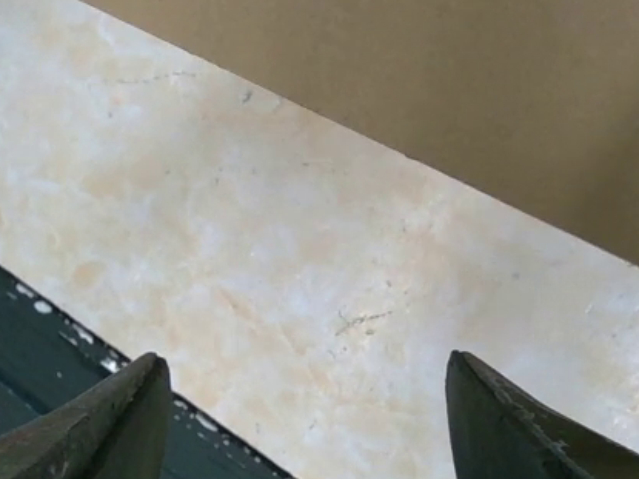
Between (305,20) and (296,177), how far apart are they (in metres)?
0.20

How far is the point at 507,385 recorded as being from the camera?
11.9 centimetres

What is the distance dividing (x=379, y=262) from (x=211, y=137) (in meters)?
0.11

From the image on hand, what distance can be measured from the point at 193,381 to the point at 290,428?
0.06 meters

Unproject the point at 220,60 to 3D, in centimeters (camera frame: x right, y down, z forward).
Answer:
(-2.3, -4.1, 15.7)

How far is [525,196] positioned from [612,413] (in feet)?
0.69

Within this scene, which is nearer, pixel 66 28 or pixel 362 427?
pixel 362 427

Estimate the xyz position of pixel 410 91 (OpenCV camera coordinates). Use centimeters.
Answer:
(1.9, -3.1, 14.2)

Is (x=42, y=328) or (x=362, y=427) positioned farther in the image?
(x=42, y=328)

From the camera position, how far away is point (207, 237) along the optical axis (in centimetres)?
36.6

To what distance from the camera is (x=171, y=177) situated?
0.37 m

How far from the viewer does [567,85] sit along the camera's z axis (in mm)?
130

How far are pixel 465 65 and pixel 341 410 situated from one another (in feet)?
0.81

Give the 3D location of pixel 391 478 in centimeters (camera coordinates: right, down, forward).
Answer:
(3.8, 12.4, 34.0)

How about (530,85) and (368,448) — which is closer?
(530,85)

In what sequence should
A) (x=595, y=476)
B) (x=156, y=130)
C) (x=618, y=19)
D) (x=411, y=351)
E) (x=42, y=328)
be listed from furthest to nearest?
1. (x=42, y=328)
2. (x=156, y=130)
3. (x=411, y=351)
4. (x=618, y=19)
5. (x=595, y=476)

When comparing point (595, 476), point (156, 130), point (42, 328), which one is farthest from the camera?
point (42, 328)

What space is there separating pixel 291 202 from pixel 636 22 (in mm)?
238

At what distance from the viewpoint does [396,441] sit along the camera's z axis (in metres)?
0.34

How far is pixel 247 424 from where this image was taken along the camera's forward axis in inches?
14.41

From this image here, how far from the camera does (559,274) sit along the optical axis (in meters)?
0.31

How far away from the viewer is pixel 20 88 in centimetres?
39.9

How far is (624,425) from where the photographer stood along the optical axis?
0.30m
